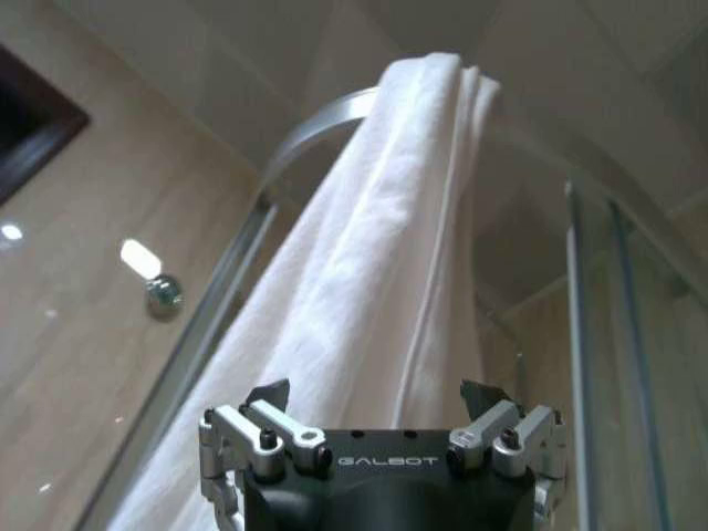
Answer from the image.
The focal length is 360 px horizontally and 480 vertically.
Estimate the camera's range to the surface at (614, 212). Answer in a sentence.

The depth is 46.8 cm.

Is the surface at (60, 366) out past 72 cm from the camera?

yes

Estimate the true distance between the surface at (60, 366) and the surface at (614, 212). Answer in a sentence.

I'd say 119.7 cm.

